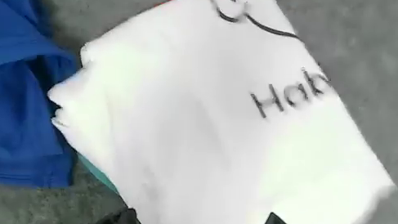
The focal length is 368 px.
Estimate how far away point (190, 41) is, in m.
0.224
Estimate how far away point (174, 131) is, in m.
0.211
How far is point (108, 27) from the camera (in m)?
0.279
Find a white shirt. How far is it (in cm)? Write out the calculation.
Position in the image: (220, 151)
Edges: (126, 203), (322, 72)
Size in pixels = sqrt((322 - 126)**2 + (203 - 72)**2) = 236 px
Physical size ~ 14.7 cm
Distance from the camera = focal length * physical size / size in pixels = 368 * 14.7 / 236 = 22.9 cm
